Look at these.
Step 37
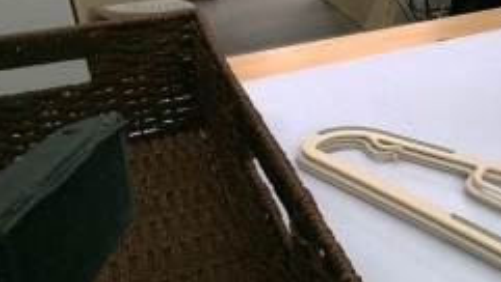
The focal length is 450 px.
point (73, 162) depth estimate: 7.8 centimeters
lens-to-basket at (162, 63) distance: 38.9 centimeters
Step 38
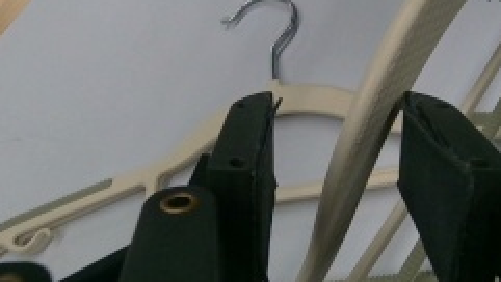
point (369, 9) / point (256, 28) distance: 7.6 centimeters
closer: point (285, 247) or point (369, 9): Point (285, 247)
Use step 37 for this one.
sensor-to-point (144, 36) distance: 37.0 centimeters
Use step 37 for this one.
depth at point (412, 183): 37.3 centimeters
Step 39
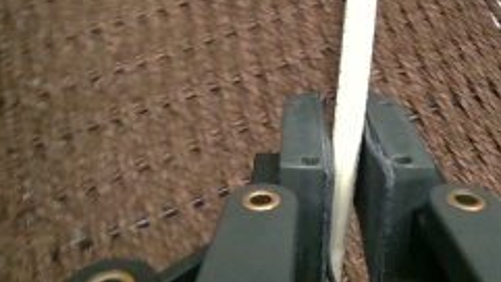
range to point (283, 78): 21.8 centimeters
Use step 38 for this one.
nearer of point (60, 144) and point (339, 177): Point (339, 177)
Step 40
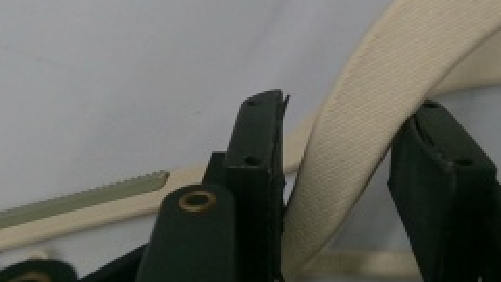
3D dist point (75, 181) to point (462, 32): 13.2 centimeters
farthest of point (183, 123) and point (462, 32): Point (183, 123)
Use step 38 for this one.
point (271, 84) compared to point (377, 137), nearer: Point (377, 137)
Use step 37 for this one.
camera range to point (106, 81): 38.4 centimeters
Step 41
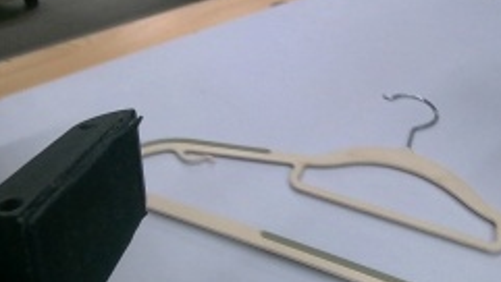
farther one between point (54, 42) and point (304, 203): Point (54, 42)
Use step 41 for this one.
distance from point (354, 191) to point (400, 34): 24.6 centimeters
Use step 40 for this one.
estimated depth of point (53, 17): 18.4 centimeters
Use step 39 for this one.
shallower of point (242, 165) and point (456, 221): Point (456, 221)
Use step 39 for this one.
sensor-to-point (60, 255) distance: 19.2 centimeters
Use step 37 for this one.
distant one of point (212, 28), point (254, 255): Point (212, 28)
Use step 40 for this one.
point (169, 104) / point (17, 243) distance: 6.1 centimeters
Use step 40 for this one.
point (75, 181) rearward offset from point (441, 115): 7.0 centimeters
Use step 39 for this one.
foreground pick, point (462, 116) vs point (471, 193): Point (471, 193)
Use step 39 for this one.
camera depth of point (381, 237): 8.0 centimeters
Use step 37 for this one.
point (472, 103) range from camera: 46.1 centimeters
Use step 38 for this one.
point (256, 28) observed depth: 30.4 centimeters
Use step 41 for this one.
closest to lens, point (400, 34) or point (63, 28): Point (400, 34)
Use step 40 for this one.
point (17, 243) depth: 14.4 centimeters
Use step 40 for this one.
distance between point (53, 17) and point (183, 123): 7.8 centimeters
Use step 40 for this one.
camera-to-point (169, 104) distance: 15.6 centimeters
